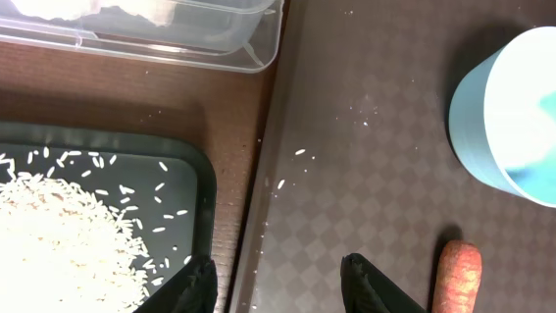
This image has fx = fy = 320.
[request] Looking at this photo, is the surface at (236, 58) or the surface at (160, 293) farther from where the picture was taken?
[reply] The surface at (236, 58)
[request] How far off is the surface at (460, 273) from whoever took this picture? Answer in centimeters.
[reply] 21.7 cm
[request] How far back from the lens is the surface at (75, 295)? Answer in centimeters.
[reply] 18.2 cm
[request] How far is the surface at (381, 61) from me, looking through this camera? Answer in centimeters.
[reply] 23.4 cm
